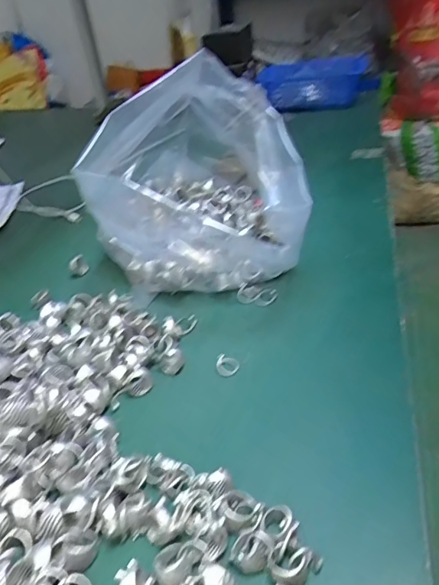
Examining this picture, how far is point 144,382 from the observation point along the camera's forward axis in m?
0.427

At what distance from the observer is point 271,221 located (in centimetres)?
53.6

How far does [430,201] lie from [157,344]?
6.423 ft

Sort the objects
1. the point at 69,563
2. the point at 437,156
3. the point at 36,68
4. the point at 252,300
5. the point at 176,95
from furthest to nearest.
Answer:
the point at 36,68
the point at 437,156
the point at 176,95
the point at 252,300
the point at 69,563

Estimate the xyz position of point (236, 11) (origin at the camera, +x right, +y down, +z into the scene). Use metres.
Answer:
(0.090, -1.466, 2.380)

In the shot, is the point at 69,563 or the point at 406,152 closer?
the point at 69,563

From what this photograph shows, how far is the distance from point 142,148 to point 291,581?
0.547 meters

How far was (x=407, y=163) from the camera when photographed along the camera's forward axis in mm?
2118

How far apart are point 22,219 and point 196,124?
0.362 m

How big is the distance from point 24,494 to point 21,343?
17.0cm

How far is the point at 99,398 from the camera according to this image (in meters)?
0.405

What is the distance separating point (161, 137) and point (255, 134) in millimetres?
154

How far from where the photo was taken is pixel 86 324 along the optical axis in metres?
0.494

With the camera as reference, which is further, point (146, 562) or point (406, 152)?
point (406, 152)

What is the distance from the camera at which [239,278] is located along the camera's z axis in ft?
1.773

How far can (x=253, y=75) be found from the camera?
1209mm

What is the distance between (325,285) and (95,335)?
287 mm

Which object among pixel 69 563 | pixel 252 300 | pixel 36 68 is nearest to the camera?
pixel 69 563

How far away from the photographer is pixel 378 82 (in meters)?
2.257

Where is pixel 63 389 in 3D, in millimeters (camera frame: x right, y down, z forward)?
(-137, 85, 399)

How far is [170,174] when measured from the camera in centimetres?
75.6

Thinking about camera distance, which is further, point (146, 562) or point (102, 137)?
point (102, 137)

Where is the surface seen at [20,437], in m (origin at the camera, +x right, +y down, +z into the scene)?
(-0.156, 0.114, 0.358)
